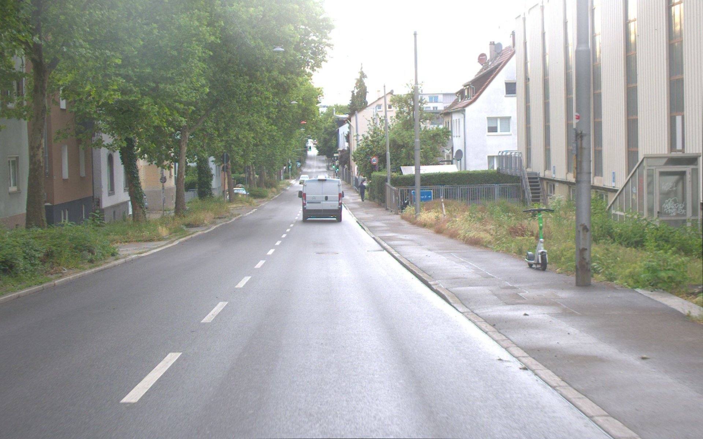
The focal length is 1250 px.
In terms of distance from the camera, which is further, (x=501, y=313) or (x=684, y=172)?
(x=684, y=172)

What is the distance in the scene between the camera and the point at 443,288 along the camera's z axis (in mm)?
20490

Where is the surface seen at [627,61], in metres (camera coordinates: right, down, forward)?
(10.76, -5.92, 48.54)

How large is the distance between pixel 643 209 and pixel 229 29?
22.5 m

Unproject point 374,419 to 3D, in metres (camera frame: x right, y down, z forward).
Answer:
(0.17, 1.41, 8.71)

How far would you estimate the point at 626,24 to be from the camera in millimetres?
48437

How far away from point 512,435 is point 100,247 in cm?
2114

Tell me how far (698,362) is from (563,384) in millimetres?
1625

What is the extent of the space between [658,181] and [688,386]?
24.1 meters

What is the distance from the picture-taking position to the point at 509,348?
12923 mm

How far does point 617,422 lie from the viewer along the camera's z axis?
8.48 metres

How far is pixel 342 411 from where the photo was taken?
29.9 ft

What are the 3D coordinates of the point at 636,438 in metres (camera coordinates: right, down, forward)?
(1.81, 1.40, 7.92)

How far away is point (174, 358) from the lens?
12018 mm

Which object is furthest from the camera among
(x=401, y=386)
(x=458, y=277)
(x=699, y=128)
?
(x=699, y=128)

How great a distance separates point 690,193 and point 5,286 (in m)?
22.0

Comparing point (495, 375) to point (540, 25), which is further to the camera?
point (540, 25)

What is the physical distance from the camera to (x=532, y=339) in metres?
13.4

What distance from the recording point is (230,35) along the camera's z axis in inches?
1897

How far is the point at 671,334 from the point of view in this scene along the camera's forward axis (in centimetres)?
1335

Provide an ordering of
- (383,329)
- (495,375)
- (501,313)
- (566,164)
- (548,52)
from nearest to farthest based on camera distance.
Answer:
(495,375), (383,329), (501,313), (566,164), (548,52)

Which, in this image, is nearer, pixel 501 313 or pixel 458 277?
pixel 501 313

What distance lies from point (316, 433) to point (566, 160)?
54.6m
